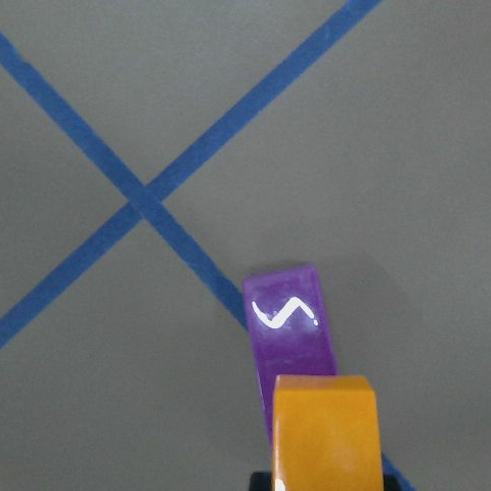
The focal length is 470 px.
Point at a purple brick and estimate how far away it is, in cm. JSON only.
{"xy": [282, 301], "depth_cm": 18.7}
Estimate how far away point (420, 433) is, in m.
0.212
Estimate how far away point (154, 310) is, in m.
0.211
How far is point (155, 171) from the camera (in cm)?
20.9
